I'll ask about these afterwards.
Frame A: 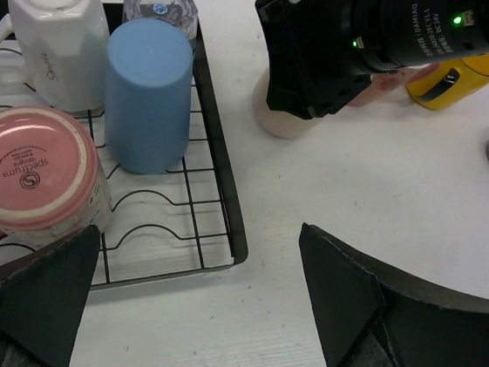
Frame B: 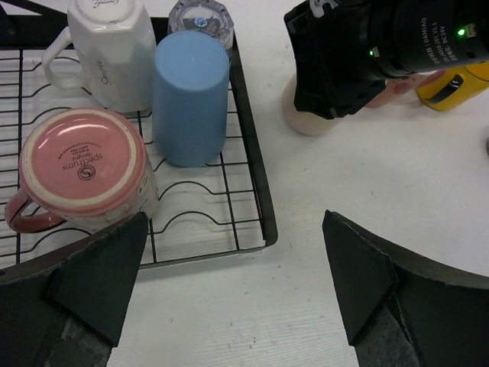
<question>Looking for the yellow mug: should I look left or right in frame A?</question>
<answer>right</answer>
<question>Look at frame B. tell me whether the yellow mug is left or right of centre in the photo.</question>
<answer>right</answer>
